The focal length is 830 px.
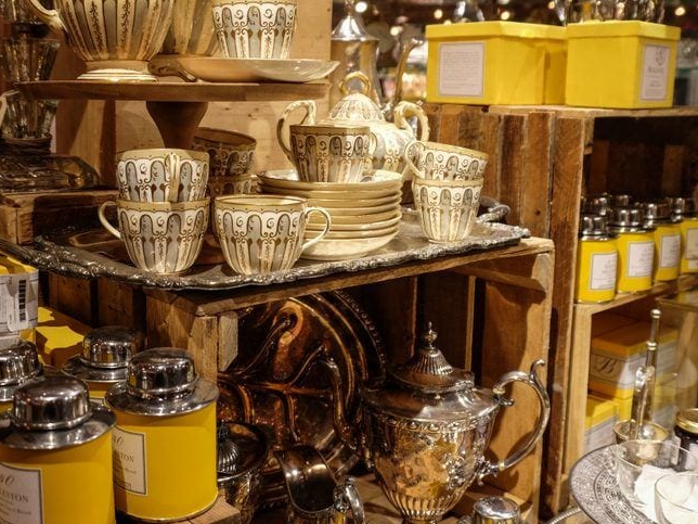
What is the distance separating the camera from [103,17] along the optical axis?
0.86 meters

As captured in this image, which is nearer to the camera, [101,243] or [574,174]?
[101,243]

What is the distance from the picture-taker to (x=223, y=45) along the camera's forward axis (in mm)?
936

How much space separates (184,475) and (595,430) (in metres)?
0.92

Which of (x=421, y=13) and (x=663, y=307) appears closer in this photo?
(x=663, y=307)

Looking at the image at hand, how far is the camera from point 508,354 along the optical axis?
1367 millimetres

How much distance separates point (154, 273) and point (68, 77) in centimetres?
50

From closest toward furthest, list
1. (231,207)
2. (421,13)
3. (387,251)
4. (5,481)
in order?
(5,481), (231,207), (387,251), (421,13)

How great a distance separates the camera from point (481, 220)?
1259mm

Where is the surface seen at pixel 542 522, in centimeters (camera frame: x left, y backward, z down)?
(-32, -142, 44)

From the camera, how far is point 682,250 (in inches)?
62.2

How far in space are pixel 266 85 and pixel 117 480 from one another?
0.42 meters

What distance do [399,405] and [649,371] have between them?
1.66ft

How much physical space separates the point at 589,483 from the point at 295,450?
0.45 m

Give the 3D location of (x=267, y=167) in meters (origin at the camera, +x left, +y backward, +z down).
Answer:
(0.14, -1.38, -0.16)

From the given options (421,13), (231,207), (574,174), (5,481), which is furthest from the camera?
(421,13)

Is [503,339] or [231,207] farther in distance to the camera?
[503,339]

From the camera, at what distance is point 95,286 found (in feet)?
3.76

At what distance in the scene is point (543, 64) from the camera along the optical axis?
4.87 ft

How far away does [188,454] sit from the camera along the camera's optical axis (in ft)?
2.61

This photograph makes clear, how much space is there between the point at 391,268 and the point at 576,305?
1.59 ft

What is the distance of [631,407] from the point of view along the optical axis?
1589 mm

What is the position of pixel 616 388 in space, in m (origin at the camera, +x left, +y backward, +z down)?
(-0.50, -1.58, 0.24)
